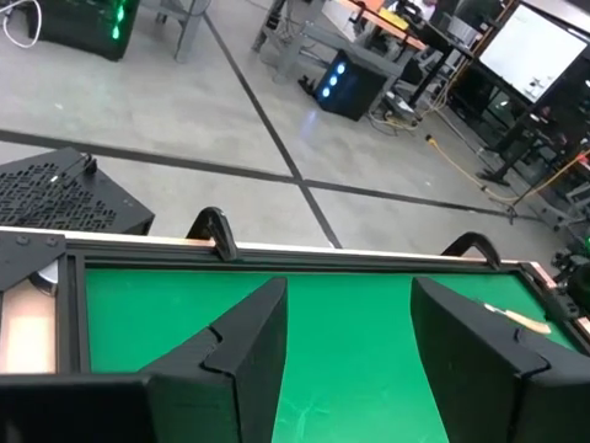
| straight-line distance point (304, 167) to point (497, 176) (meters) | 2.8 |
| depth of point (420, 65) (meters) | 4.1 |
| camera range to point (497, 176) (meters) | 4.3 |
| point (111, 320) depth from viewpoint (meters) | 0.3 |
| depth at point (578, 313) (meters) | 0.6 |
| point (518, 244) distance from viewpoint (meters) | 3.4 |
